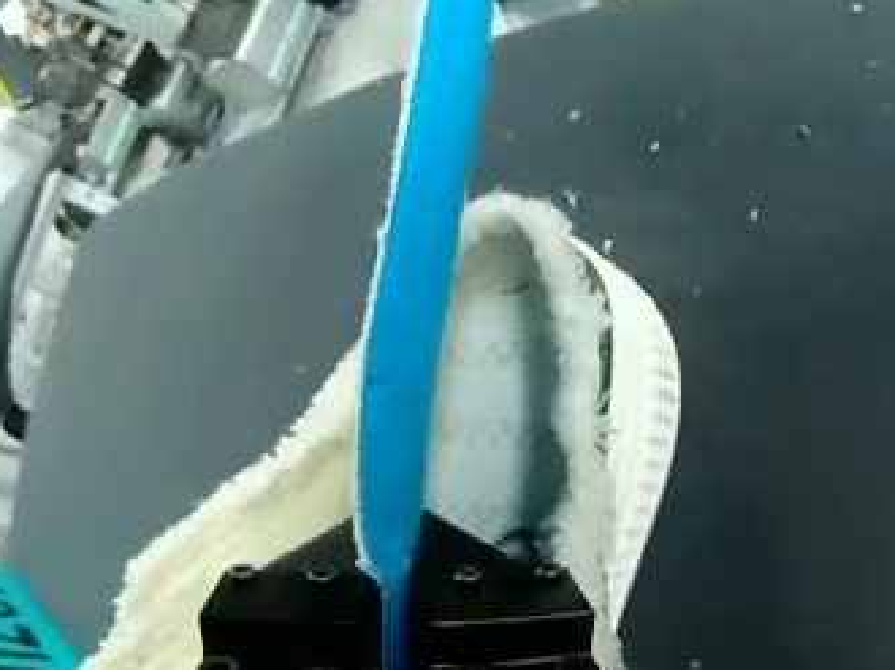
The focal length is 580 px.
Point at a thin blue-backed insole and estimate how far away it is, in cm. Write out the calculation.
Location: (446, 82)
Edges: (362, 383), (435, 390)
Apparent size = √((435 - 362)² + (390 - 383)²) = 73 px
Real size ≈ 1.2 cm
Distance = focal length · real size / apparent size = 580 · 1.2 / 73 = 9.5 cm
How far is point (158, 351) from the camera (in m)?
0.347
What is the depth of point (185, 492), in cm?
27.8
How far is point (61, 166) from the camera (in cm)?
108.2
